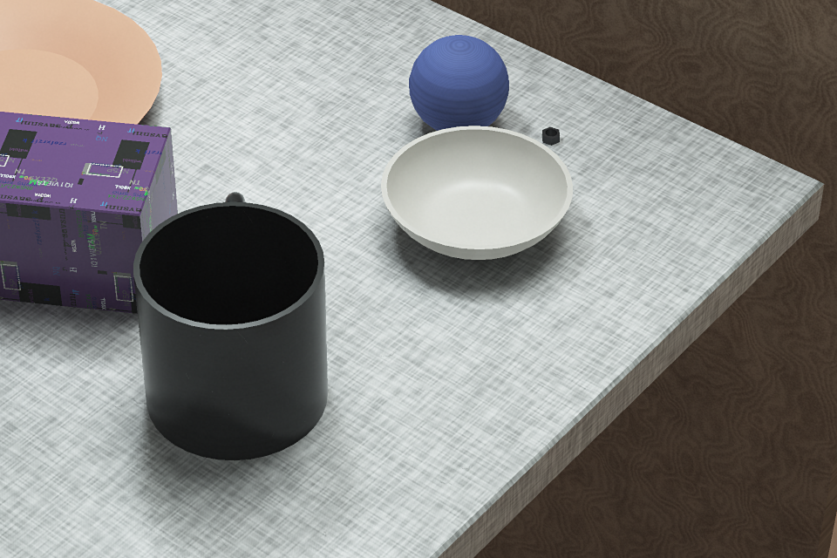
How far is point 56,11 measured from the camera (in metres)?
1.379

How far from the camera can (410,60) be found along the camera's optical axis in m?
1.371

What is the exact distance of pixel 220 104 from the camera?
1.338m

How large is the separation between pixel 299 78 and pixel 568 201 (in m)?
0.208

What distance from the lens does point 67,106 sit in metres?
1.329

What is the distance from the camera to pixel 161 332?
1088 millimetres

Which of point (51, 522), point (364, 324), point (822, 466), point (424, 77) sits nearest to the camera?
point (51, 522)

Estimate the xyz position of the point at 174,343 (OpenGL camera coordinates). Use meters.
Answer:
(-0.114, -0.030, -1.086)

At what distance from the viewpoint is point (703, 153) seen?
130.9 cm

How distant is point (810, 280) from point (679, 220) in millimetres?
195

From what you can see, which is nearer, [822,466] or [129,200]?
[129,200]

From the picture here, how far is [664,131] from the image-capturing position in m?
1.323

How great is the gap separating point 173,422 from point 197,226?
0.097 metres

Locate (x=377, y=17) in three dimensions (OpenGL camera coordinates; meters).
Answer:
(-0.025, 0.158, -1.403)

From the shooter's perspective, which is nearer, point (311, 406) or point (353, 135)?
point (311, 406)

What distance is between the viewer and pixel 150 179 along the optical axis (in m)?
1.179

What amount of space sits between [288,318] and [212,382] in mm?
49
